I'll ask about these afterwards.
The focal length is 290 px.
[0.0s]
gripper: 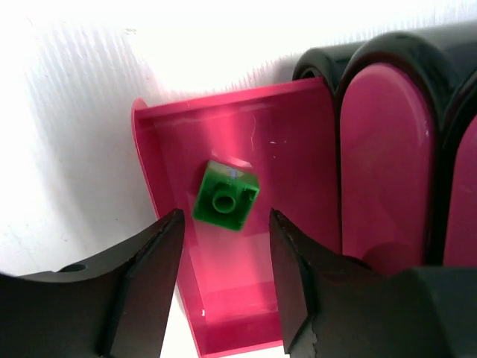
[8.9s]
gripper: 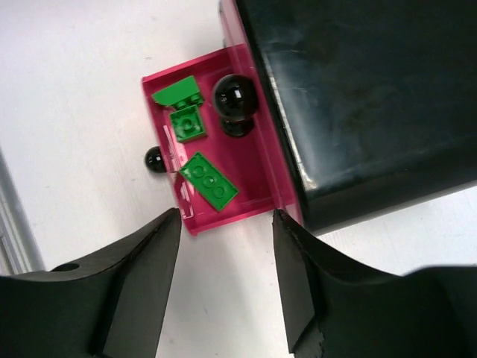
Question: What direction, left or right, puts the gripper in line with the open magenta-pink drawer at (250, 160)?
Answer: right

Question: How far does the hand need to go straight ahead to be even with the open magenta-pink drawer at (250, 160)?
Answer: about 5.6 inches

